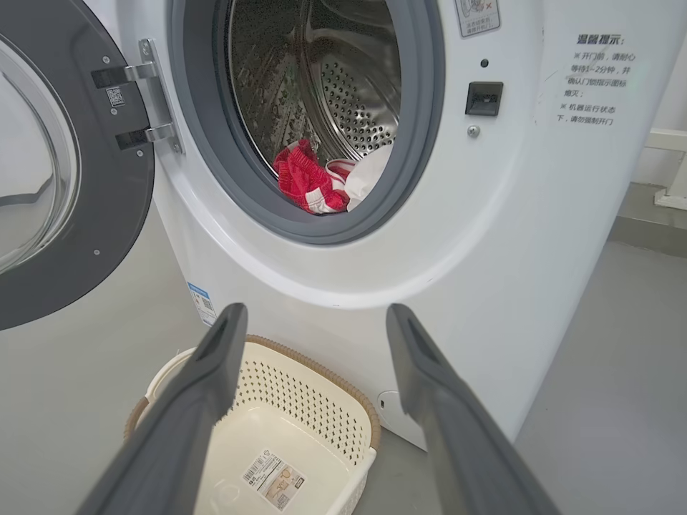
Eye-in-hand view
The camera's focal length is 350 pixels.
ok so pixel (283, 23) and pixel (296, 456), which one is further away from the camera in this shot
Pixel (283, 23).
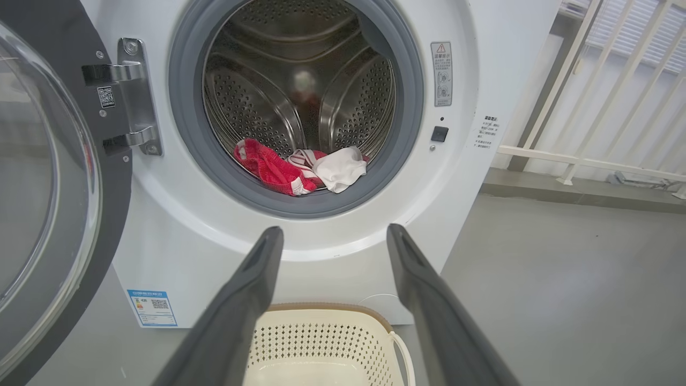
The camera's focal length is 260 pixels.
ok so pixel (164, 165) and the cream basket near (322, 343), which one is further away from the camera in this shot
The cream basket near (322, 343).
